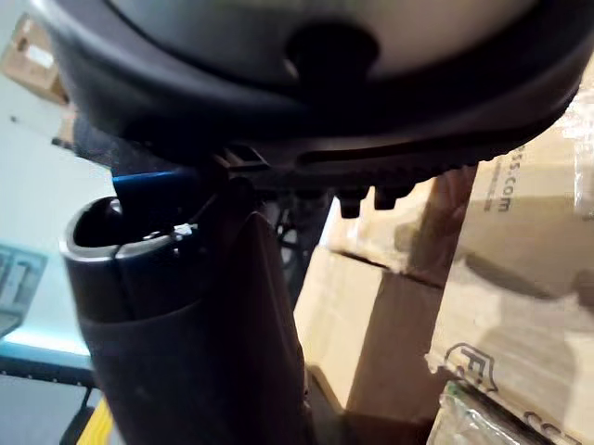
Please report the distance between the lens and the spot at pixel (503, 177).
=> Around 13.7 centimeters
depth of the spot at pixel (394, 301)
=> Around 18.3 centimeters
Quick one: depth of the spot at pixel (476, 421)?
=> Around 11.1 centimeters
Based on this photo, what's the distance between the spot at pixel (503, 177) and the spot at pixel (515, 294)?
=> Around 5.7 centimeters
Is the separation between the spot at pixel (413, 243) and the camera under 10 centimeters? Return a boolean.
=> False
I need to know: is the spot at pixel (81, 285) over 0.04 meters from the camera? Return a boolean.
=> True
